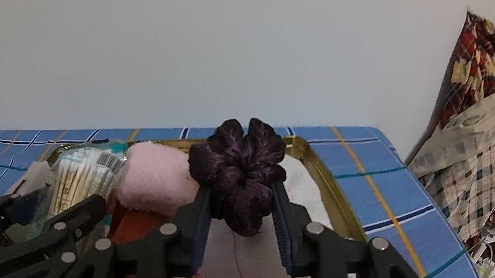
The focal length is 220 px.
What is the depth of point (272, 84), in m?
0.32
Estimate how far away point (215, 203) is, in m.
0.12
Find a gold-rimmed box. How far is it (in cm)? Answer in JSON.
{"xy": [322, 170], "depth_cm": 19.2}
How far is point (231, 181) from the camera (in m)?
0.12
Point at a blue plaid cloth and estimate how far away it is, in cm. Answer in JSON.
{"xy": [383, 184], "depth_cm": 23.8}
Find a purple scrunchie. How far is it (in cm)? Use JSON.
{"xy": [241, 173], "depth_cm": 12.5}
